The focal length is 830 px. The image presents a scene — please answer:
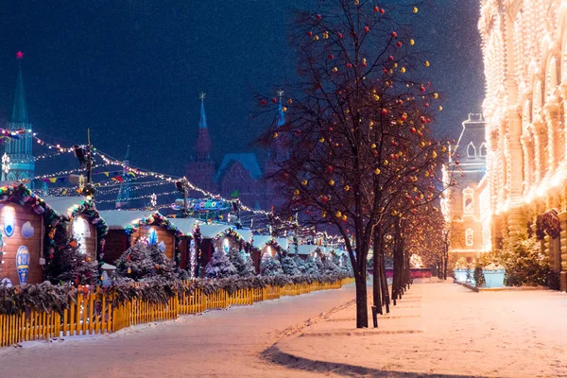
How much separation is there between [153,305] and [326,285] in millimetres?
45282

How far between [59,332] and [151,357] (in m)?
4.91

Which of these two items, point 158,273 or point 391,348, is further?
point 158,273

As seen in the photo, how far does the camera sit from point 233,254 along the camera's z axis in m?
45.4

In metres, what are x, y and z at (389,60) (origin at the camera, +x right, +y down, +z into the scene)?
(2.60, -3.14, 20.44)

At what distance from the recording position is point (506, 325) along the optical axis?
19.0 metres

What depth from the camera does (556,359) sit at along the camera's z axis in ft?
41.3

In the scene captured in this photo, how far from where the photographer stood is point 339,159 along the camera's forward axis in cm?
2364

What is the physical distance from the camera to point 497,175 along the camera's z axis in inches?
2574

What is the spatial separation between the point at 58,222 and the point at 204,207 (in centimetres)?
4353

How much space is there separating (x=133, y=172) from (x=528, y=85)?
1025 inches

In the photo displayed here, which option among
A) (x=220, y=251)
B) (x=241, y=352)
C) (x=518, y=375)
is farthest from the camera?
(x=220, y=251)

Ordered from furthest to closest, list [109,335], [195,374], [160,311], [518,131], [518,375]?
[518,131] > [160,311] > [109,335] > [195,374] > [518,375]

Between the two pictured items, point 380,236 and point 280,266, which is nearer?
point 380,236

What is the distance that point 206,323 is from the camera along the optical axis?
26.5m

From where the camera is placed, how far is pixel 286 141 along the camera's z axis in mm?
24328

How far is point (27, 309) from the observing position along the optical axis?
19344mm

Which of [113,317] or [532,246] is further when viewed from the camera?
[532,246]

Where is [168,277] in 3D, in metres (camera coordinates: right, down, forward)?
(-4.37, 3.36, 31.73)

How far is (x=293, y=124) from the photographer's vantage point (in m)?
24.1

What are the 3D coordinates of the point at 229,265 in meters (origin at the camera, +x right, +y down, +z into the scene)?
(-2.85, 4.00, 43.84)

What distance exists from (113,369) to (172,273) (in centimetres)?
1798

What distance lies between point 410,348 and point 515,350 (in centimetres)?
185
